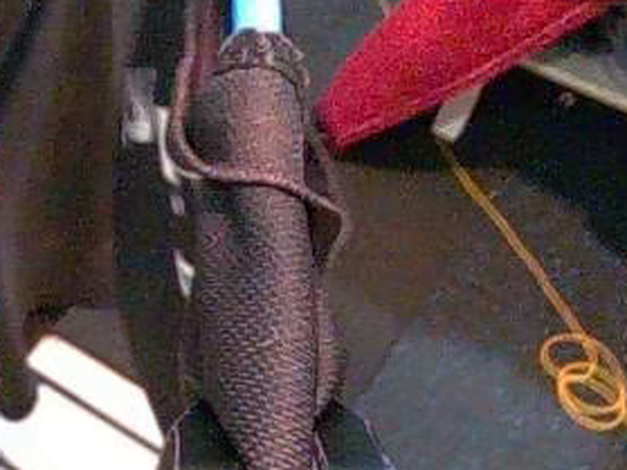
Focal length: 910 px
Question: Need to know if the spot at (578, 291) is further from the camera than the spot at (322, 417).
Answer: yes

Question: Can you tell me which is farther away, the spot at (270, 64) or the spot at (414, 390)?
Answer: The more distant is the spot at (414, 390).

Question: Can you tell how far the spot at (520, 378) is from the camera, in cm?
Answer: I'd estimate 111.5 cm.

Question: Please verify whether the lens is less than 230 cm from the spot at (529, 417).
Answer: yes

Question: Please tell me the depth of the spot at (531, 419) as seen from the camera. (in cm)
Answer: 107.5 cm or so.

Question: Please determine how far apart the spot at (322, 417) and the spot at (578, 291) are. (in cm)
Answer: Somewhere around 122.7 cm.

